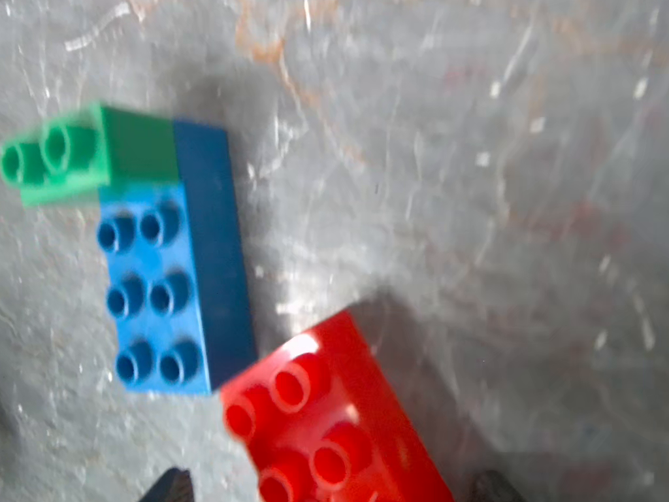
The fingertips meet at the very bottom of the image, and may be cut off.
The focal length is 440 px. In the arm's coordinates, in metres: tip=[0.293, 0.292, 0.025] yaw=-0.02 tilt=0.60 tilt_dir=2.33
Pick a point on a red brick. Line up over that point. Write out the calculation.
Red brick: at (345, 471)
Spot straight below the gripper: (342, 489)
Gap right in the picture: about 0.004 m
Gap up in the picture: about 0.008 m
Picture right, in the arm's axes = (cos(yaw), sin(yaw)) = (cos(-0.02), sin(-0.02)) = (1.000, -0.020)
Picture up, in the arm's axes = (-sin(yaw), cos(yaw)) = (0.020, 1.000)
Move = gap right * picture right + gap up * picture up = 0.004 * (1.000, -0.020) + 0.008 * (0.020, 1.000) = (0.004, 0.008) m
Goal = tip + move = (0.293, 0.292) + (0.004, 0.008) = (0.297, 0.300) m
Length of the move = sqrt(0.004^2 + 0.008^2) = 0.009 m
Already lined up (within 0.02 m)? 0.009 < 0.02, so yes
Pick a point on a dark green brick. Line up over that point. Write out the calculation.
Dark green brick: at (79, 155)
Spot straight below the gripper: (342, 489)
Gap right in the picture: about -0.047 m
Gap up in the picture: about 0.066 m
Picture right, in the arm's axes = (cos(yaw), sin(yaw)) = (cos(-0.02), sin(-0.02)) = (1.000, -0.020)
Picture up, in the arm's axes = (-sin(yaw), cos(yaw)) = (0.020, 1.000)
Move = gap right * picture right + gap up * picture up = -0.047 * (1.000, -0.020) + 0.066 * (0.020, 1.000) = (-0.046, 0.067) m
Goal = tip + move = (0.293, 0.292) + (-0.046, 0.067) = (0.247, 0.359) m
Length of the move = sqrt((-0.046)^2 + 0.067^2) = 0.081 m
Already lined up (within 0.02 m)? 0.081 >= 0.02, so no
